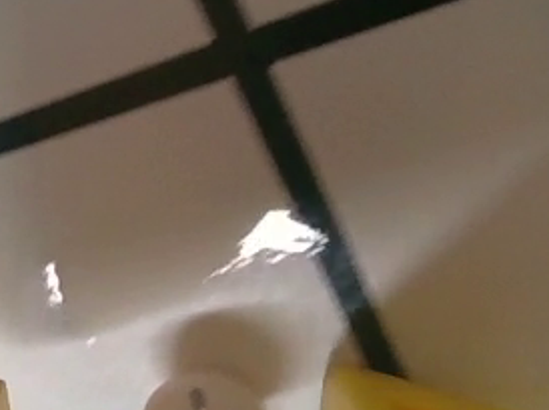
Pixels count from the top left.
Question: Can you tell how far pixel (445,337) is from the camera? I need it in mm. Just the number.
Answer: 90

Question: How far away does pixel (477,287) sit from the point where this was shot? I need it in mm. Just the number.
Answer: 86

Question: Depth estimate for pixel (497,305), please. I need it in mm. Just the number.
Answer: 87

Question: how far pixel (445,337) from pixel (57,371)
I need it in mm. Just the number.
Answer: 49

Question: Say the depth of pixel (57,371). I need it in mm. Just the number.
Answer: 103

